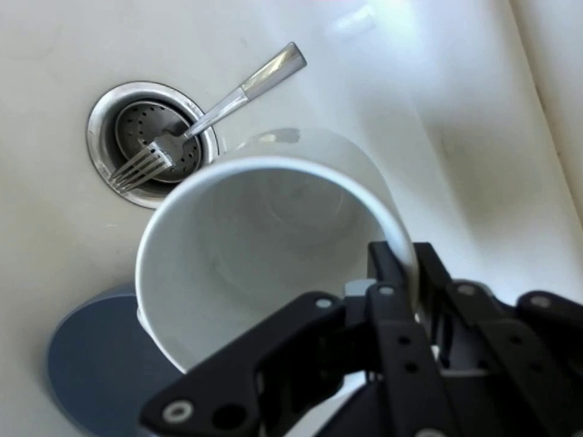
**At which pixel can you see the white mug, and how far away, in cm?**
257,255, 22.9cm

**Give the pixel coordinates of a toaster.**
I don't see the toaster anywhere in the frame.

